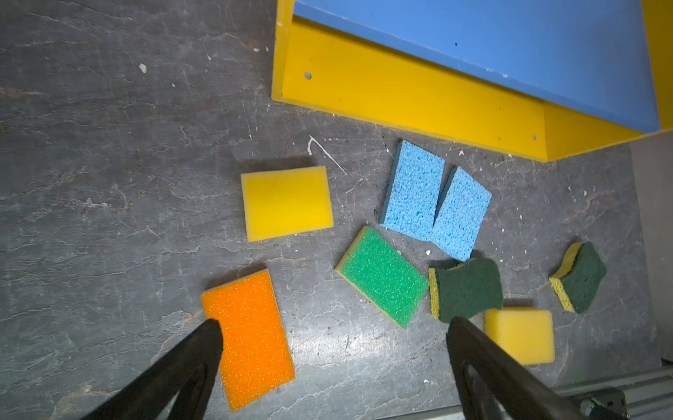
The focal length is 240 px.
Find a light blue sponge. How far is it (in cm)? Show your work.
Position in the image: (410, 206)
Edges: (403, 233), (424, 149)
Apparent size = √((424 − 403)² + (233 − 149)²) = 87 px
Actual size ≈ 12.2 cm
Depth = focal length × actual size ÷ apparent size = 240 × 12.2 ÷ 87 = 33.7 cm
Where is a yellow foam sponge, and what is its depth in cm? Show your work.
Position in the image: (286, 197)
Edges: (244, 208), (329, 196)
Apparent size = √((329 − 244)² + (208 − 196)²) = 86 px
Actual size ≈ 9.6 cm
Depth = focal length × actual size ÷ apparent size = 240 × 9.6 ÷ 86 = 26.8 cm
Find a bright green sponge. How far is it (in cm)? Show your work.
Position in the image: (375, 268)
Edges: (350, 246), (418, 305)
Apparent size = √((418 − 350)² + (305 − 246)²) = 90 px
Actual size ≈ 11.8 cm
Depth = focal length × actual size ÷ apparent size = 240 × 11.8 ÷ 90 = 31.5 cm
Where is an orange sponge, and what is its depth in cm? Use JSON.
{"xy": [256, 363], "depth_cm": 24.8}
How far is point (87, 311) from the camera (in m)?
0.228
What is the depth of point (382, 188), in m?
0.342
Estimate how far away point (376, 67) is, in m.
0.350
